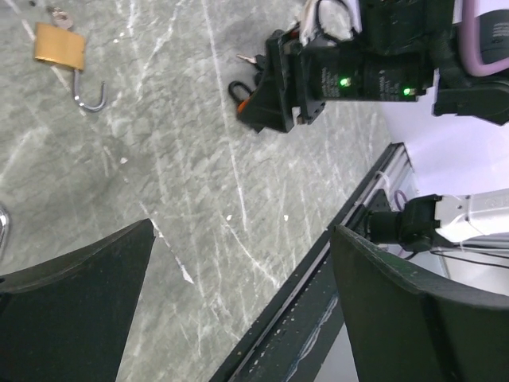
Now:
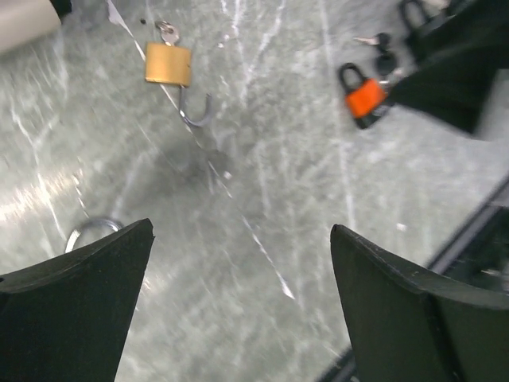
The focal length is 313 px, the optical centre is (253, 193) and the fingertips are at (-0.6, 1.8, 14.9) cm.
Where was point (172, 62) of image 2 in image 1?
[65, 45]
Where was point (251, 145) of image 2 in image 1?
[147, 134]
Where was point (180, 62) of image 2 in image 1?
[73, 47]
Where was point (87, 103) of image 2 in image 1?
out of view
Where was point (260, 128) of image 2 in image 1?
[155, 120]
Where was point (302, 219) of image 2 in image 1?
[198, 206]
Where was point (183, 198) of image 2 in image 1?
[76, 180]
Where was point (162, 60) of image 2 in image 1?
[54, 42]
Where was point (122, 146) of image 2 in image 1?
[5, 121]
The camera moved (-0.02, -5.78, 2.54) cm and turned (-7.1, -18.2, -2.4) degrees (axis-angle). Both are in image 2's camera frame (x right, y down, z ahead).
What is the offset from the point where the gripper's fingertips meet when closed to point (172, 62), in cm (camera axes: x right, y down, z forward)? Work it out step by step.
Same point in image 1: (65, 45)
Lens distortion: small
With the camera's turn undone = (65, 45) rotated by (7.1, 18.2, 2.4) degrees = (181, 11)
Parallax in y = 11 − 62 = -51 px
Pixels from centre = 11 − 193 = -182 px
Depth = (focal length × move down − pixels from centre × move ahead) ÷ parallax = (313 × (-5.78) − (-182) × 2.54) ÷ (-51) = (-1809.14 − (-462.28)) ÷ (-51) = -1346.86 ÷ (-51) = 26.4 cm
Right of the camera = (x − centre x) × depth ÷ focal length = (172 − 253) × 26.4 ÷ 313 = -6.8 cm
Down from the camera = (y − centre y) × depth ÷ focal length = (62 − 193) × 26.4 ÷ 313 = -11.0 cm
From the fingertips = (right, down, depth) − fingertips = (-6.8, -11.0, 26.4) − (-0.6, 1.8, 14.9) = (-6.2, -12.8, 11.5) cm
Is that point where the fingertips would close? no
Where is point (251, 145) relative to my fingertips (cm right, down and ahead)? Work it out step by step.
Same point in image 1: (147, 134)
Lens distortion: small
With the camera's turn undone = (147, 134) rotated by (7.1, 18.2, 2.4) degrees = (252, 94)
Parallax in y = 94 − 145 = -51 px
Pixels from centre = 94 − 193 = -99 px
Depth = (focal length × move down − pixels from centre × move ahead) ÷ parallax = (313 × (-5.78) − (-99) × 2.54) ÷ (-51) = (-1809.14 − (-251.46)) ÷ (-51) = -1557.68 ÷ (-51) = 30.5 cm
Right of the camera = (x − centre x) × depth ÷ focal length = (251 − 253) × 30.5 ÷ 313 = -0.2 cm
Down from the camera = (y − centre y) × depth ÷ focal length = (145 − 193) × 30.5 ÷ 313 = -4.7 cm
From the fingertips = (right, down, depth) − fingertips = (-0.2, -4.7, 30.5) − (-0.6, 1.8, 14.9) = (0.4, -6.5, 15.6) cm
Is that point where the fingertips would close? no
